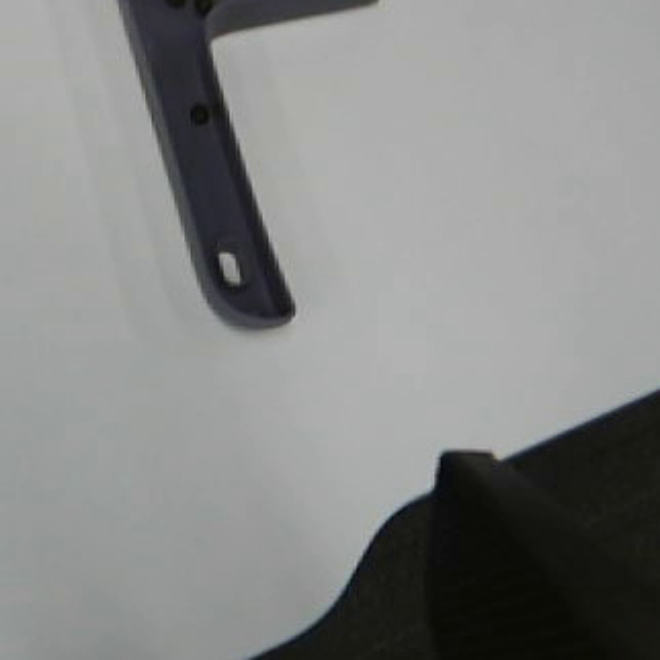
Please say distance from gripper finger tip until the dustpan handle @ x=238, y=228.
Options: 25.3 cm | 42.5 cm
25.3 cm

